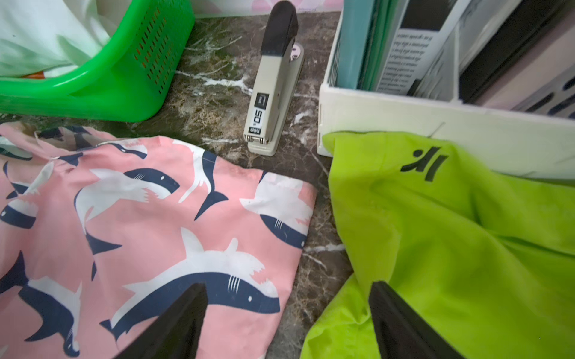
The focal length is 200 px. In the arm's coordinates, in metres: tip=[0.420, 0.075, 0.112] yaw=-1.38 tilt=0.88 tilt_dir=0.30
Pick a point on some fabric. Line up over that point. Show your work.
Fabric: at (454, 231)
Where the gripper would land: (300, 284)
Error right in the picture ≈ 0.121 m
Error up in the picture ≈ 0.038 m
Picture right, in the arm's axes = (cos(yaw), sin(yaw)) = (cos(-1.38), sin(-1.38)) = (0.190, -0.982)
Picture up, in the arm's axes = (-sin(yaw), cos(yaw)) = (0.982, 0.190)
Move = error right · picture right + error up · picture up = 0.121 · (0.190, -0.982) + 0.038 · (0.982, 0.190) = (0.060, -0.112) m
Goal = tip + move = (0.420, 0.075) + (0.060, -0.112) = (0.480, -0.037) m
Length of the move = √(0.060² + (-0.112)²) = 0.127 m
Already lined up (within 0.02 m)? 0.127 ≥ 0.02, so no
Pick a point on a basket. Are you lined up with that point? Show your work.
Basket: at (116, 89)
Where the gripper would land: (300, 284)
Error right in the picture ≈ -0.180 m
Error up in the picture ≈ 0.167 m
Picture right, in the arm's axes = (cos(yaw), sin(yaw)) = (cos(-1.38), sin(-1.38)) = (0.190, -0.982)
Picture up, in the arm's axes = (-sin(yaw), cos(yaw)) = (0.982, 0.190)
Move = error right · picture right + error up · picture up = -0.180 · (0.190, -0.982) + 0.167 · (0.982, 0.190) = (0.130, 0.208) m
Goal = tip + move = (0.420, 0.075) + (0.130, 0.208) = (0.550, 0.283) m
Length of the move = √(0.130² + 0.208²) = 0.245 m
Lined up (within 0.02 m)? 0.245 ≥ 0.02, so no
